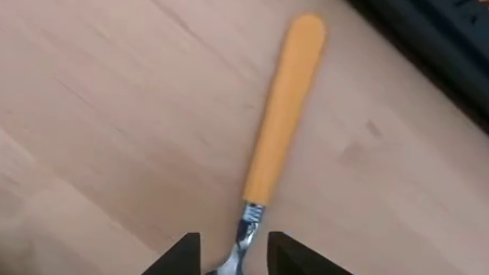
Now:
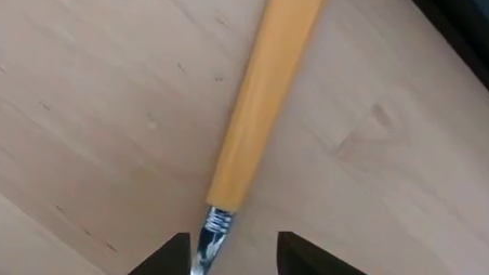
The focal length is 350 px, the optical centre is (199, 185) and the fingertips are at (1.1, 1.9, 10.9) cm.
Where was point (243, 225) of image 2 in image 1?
[271, 216]
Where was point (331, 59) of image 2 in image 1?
[332, 89]
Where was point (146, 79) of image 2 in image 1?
[194, 109]
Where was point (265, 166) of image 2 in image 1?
[286, 170]
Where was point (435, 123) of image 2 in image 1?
[418, 135]
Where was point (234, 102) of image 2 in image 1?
[260, 123]
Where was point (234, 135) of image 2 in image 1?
[261, 148]
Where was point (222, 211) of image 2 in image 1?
[255, 205]
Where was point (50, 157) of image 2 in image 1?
[123, 169]
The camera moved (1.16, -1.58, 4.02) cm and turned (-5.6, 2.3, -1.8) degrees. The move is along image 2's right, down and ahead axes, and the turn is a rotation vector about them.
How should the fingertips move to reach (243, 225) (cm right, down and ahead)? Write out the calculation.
Same point in image 1: (271, 216)
Lens distortion: small
With the camera's turn undone = (271, 216) rotated by (5.6, -2.3, 1.8) degrees = (256, 184)
Disparity in y = 184 - 225 = -41 px
Pixels from centre = 184 - 185 = -1 px
Depth = (focal length · move down - pixels from centre · move ahead) / disparity = (350 · (-1.58) - (-1) · 4.02) / (-41) = (-553 - (-4.02)) / (-41) = -548.98 / (-41) = 13.4 cm
Right of the camera = (x - centre x) · depth / focal length = (243 - 199) · 13.4 / 350 = 1.7 cm
Down from the camera = (y - centre y) · depth / focal length = (225 - 185) · 13.4 / 350 = 1.5 cm
Offset = (right, down, depth) - fingertips = (1.7, 1.5, 13.4) - (1.1, 1.9, 10.9) = (0.6, -0.4, 2.5) cm
Between the fingers? no
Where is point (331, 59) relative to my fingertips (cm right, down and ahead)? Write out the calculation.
Same point in image 1: (332, 89)
Lens distortion: small
With the camera's turn undone = (332, 89) rotated by (5.6, -2.3, 1.8) degrees = (324, 57)
Disparity in x = 324 - 331 = -7 px, too small to triangulate
Estimated depth ≈ 13.2 cm
Right of the camera = (x - centre x) · depth / focal length = (331 - 199) · 13.2 / 350 = 5.0 cm
Down from the camera = (y - centre y) · depth / focal length = (59 - 185) · 13.2 / 350 = -4.8 cm
Offset = (right, down, depth) - fingertips = (5.0, -4.8, 13.2) - (1.1, 1.9, 10.9) = (3.9, -6.7, 2.3) cm
Between the fingers? no
